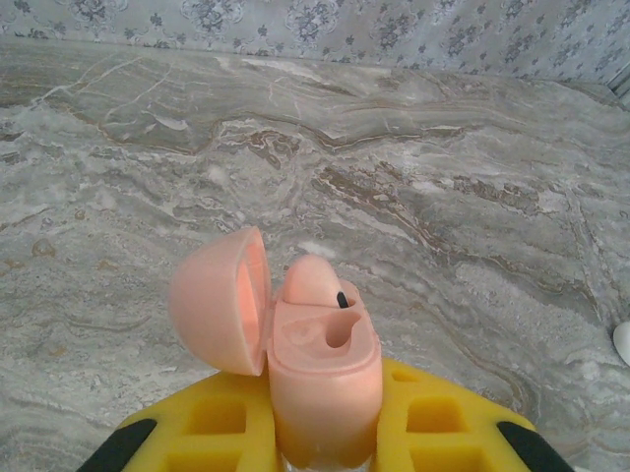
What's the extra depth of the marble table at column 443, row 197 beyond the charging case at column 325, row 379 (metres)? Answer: My estimate is 0.356 m.
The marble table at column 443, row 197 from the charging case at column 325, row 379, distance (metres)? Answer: They're about 0.385 m apart.
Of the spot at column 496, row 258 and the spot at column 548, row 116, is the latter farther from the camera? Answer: yes
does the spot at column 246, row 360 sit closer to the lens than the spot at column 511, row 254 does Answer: yes
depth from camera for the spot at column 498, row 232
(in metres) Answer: Estimated at 0.411 m.
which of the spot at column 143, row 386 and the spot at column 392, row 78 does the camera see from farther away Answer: The spot at column 392, row 78, it's more distant.
